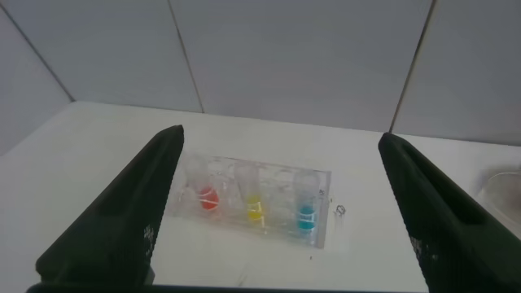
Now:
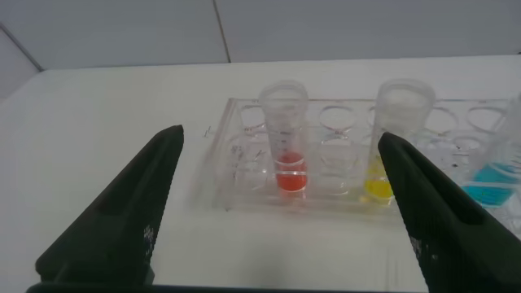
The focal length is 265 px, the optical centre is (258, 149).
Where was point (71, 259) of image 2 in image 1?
on the gripper
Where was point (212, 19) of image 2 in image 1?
[190, 85]
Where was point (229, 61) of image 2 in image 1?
[203, 112]
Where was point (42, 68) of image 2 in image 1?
[74, 99]
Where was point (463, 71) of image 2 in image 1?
[352, 140]
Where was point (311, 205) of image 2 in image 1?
[222, 220]
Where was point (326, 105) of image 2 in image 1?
[255, 154]
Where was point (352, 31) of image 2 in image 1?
[281, 104]
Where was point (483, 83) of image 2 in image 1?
[359, 151]
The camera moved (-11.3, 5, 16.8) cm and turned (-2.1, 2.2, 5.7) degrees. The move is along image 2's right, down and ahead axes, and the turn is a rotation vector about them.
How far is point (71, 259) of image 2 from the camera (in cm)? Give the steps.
Same point in image 1: it moves with the camera, so can't triangulate
Estimated depth: about 6.1 cm
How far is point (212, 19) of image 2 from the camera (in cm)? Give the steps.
Same point in image 1: (190, 85)
Lens distortion: small
Corrected for the turn = (190, 85) rotated by (2.1, -2.2, -5.7) degrees = (172, 82)
Shift in y = 82 - 19 = 63 px
Pixels from centre = 82 - 149 = -67 px
Depth = (focal length * move down - pixels from centre * move ahead) / shift = (265 * 5 - (-67) * 16.8) / 63 = (1325 - (-1125.6)) / 63 = 2450.6 / 63 = 38.9 cm
